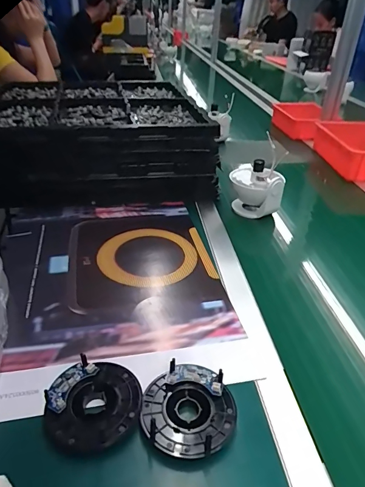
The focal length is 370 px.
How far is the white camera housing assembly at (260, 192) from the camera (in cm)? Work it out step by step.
Edge pixels: (257, 158), (257, 219)
Real span ≈ 13.6 cm
Span in the image = 219 - 158 = 61 px
Distance from the camera = focal length * real span / span in the image = 370 * 13.6 / 61 = 82.5 cm
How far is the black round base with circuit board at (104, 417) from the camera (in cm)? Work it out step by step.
Edge pixels: (83, 353), (83, 455)
Real span ≈ 11.3 cm
Span in the image = 455 - 353 = 102 px
Distance from the camera = focal length * real span / span in the image = 370 * 11.3 / 102 = 41.0 cm
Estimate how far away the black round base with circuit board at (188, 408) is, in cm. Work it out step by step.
Edge pixels: (174, 358), (174, 458)
Real span ≈ 11.0 cm
Span in the image = 458 - 358 = 100 px
Distance from the camera = focal length * real span / span in the image = 370 * 11.0 / 100 = 40.7 cm
